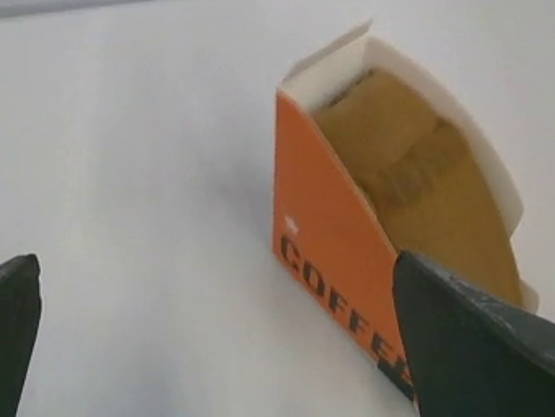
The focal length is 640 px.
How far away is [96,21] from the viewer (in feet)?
1.598

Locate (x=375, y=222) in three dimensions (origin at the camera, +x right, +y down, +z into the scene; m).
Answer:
(0.038, 0.005, 0.252)

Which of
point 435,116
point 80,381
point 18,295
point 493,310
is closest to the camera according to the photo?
point 493,310

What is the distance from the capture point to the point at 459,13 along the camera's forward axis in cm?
47.3

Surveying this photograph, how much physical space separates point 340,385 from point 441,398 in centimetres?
21.0

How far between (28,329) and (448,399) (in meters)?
0.088

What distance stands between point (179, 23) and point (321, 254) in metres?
0.258

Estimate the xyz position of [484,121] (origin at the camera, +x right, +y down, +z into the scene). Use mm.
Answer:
(131, -56, 416)

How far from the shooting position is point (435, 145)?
0.871 ft

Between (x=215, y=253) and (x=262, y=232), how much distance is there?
0.031 m

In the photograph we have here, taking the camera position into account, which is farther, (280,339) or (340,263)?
(280,339)

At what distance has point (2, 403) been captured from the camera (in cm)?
12.0

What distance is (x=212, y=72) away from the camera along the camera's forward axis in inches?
17.79

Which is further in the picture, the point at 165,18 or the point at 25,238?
the point at 165,18

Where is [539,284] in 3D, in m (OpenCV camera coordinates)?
(0.139, 0.040, 0.352)

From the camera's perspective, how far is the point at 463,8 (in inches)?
18.77

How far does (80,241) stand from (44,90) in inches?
5.42

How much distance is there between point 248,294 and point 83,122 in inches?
6.91

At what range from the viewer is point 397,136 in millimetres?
265

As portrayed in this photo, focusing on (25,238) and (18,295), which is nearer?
(18,295)

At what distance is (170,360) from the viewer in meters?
0.335

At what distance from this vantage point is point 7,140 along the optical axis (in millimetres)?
424

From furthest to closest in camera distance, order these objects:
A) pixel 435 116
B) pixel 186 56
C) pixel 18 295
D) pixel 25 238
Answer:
pixel 186 56, pixel 25 238, pixel 435 116, pixel 18 295
